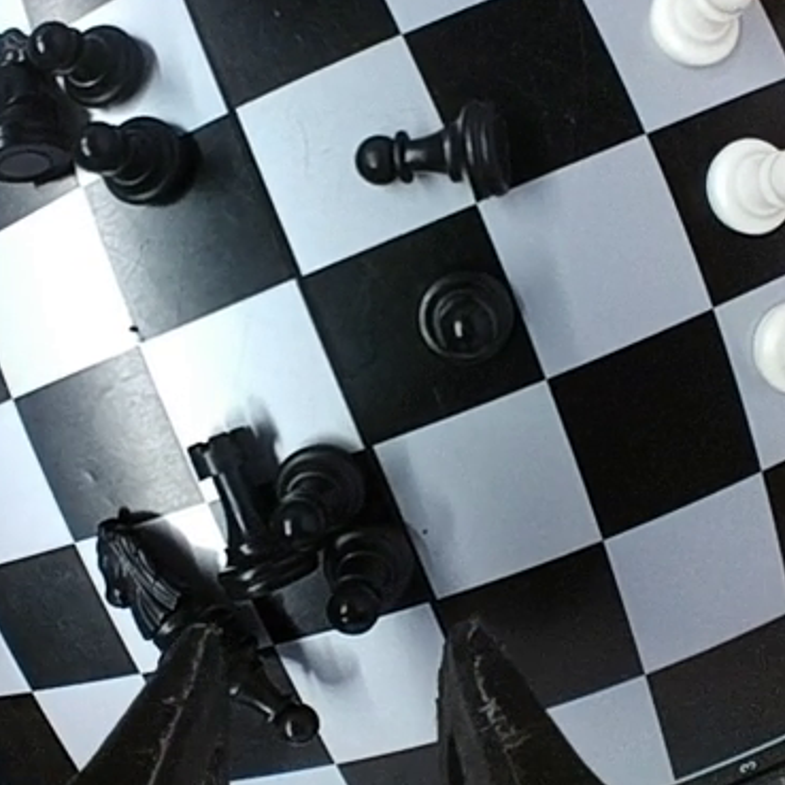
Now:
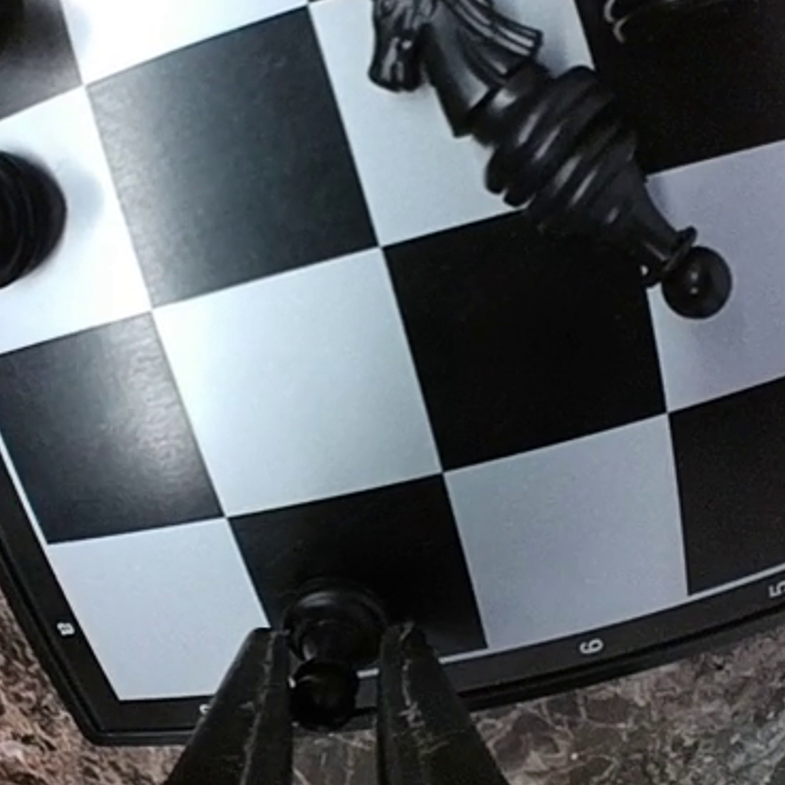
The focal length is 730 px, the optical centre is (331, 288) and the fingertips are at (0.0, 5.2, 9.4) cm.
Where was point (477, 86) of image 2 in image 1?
[151, 623]
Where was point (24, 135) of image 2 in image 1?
out of view
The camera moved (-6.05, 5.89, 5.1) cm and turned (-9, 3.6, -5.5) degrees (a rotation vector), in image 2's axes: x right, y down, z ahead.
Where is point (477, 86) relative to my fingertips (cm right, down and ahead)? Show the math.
Match in image 1: (151, 623)
Lens distortion: too large to triangulate
Depth by eye ≈ 7.4 cm
Right of the camera = (x - centre x) · depth / focal length = (477 - 331) · 7.4 / 730 = 1.5 cm
Down from the camera = (y - centre y) · depth / focal length = (86 - 288) · 7.4 / 730 = -2.0 cm
From the fingertips = (right, down, depth) - fingertips = (1.5, -2.0, 7.4) - (0.0, 5.2, 9.4) = (1.5, -7.2, -2.0) cm
Between the fingers? no
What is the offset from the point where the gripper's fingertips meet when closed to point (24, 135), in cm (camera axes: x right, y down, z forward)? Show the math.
Match in image 1: out of view, so can't triangulate
Depth by eye ≈ 9.3 cm
Right of the camera ≈ -4.2 cm
Down from the camera ≈ -2.1 cm
From the fingertips = (right, down, depth) - fingertips = (-4.2, -2.1, 9.3) - (0.0, 5.2, 9.4) = (-4.2, -7.3, -0.1) cm
Between the fingers? no
